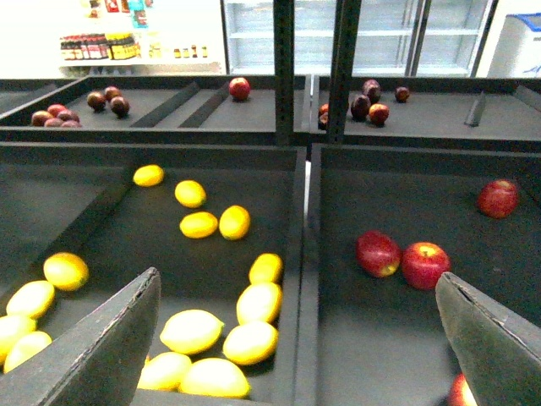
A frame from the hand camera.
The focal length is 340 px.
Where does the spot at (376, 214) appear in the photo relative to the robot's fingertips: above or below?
In the photo, the spot at (376, 214) is above the robot's fingertips.
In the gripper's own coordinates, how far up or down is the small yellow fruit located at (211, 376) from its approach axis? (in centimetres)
It's 33.9cm down.
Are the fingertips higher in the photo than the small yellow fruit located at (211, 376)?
Yes.
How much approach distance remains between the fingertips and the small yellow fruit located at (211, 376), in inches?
7.5in forward.
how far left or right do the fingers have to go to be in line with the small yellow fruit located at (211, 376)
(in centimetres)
Best guess: 8.6cm left.
